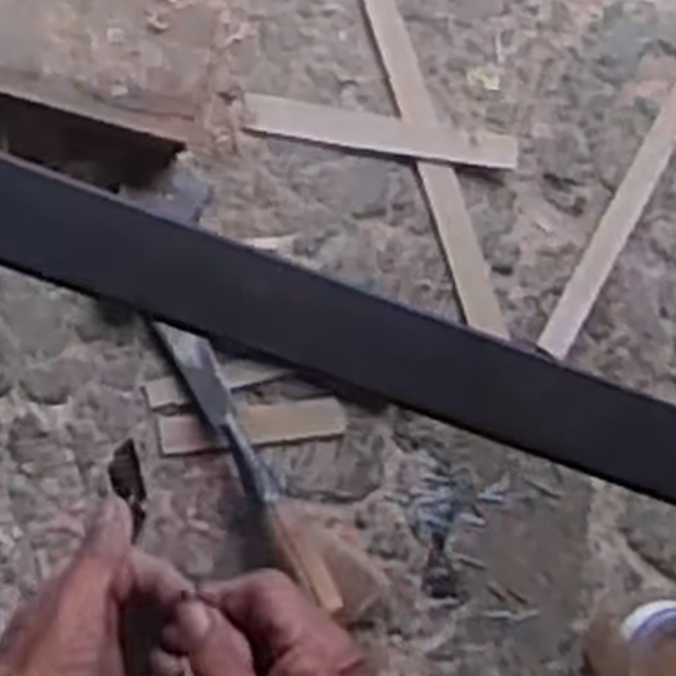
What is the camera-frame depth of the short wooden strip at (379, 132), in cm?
119.0
